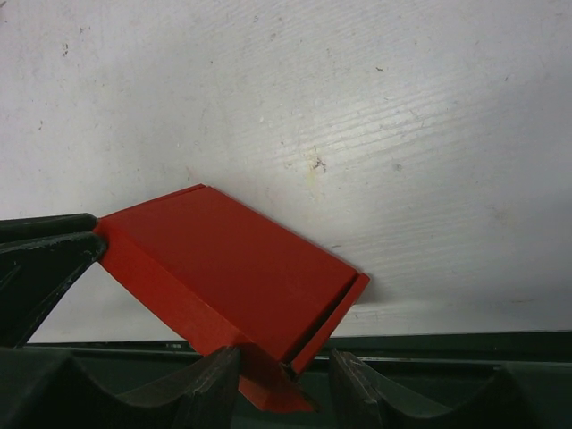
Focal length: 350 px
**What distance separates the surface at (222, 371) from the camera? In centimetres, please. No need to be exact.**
Approximately 10 cm.

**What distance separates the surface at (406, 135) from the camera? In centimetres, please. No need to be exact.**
Approximately 18 cm.

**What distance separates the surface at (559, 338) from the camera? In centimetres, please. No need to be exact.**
Approximately 16 cm.

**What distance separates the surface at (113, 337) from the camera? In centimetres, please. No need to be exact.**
Approximately 30 cm.

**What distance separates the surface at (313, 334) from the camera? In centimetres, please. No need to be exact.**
Approximately 15 cm.

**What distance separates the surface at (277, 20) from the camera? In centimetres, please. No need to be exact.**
Approximately 20 cm.

